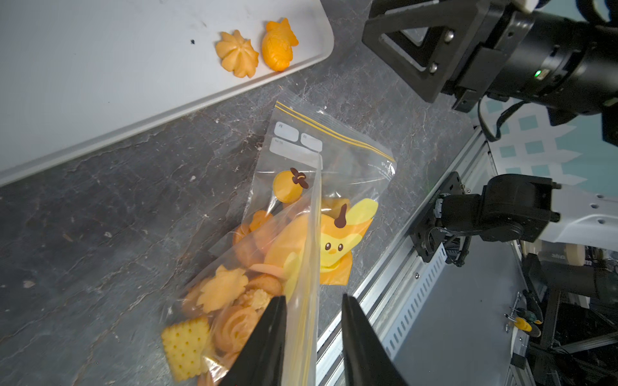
[request] Imagine someone sliding the white tray at pixel (104, 68) over to the ziploc bag at pixel (211, 318). Right or left, in the image?
[reply] right
[request] If the gripper were moved 7.7 cm forward, would its fingertips stop short of the white tray at pixel (104, 68)? Yes or no?
[reply] Yes
[request] Imagine sliding the ziploc bag at pixel (211, 318) to where the yellow zip strip at pixel (324, 130) is: how far left/right, up/down and forward/back does it go, by the camera's axes? [centimetres] A rough figure will do. Use signs: + is right and down and forward.
[reply] (10, -16, 10)
[request] For the ziploc bag at pixel (211, 318) to reach the white tray at pixel (104, 68), which vertical direction in the image does it need to move?
[reply] up
